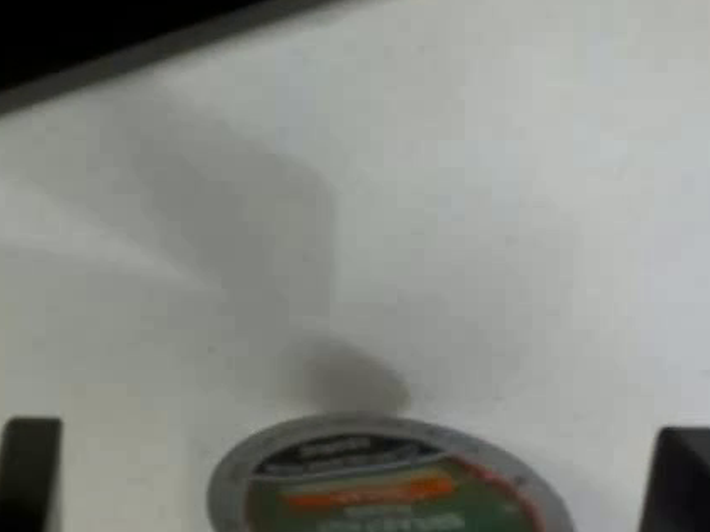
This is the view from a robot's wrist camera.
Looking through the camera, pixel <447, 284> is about 191 mm away.
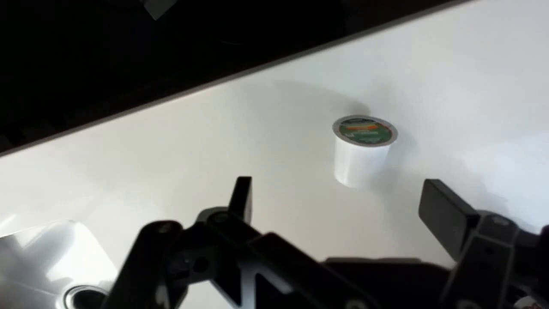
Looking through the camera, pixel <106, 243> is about 342 mm away.
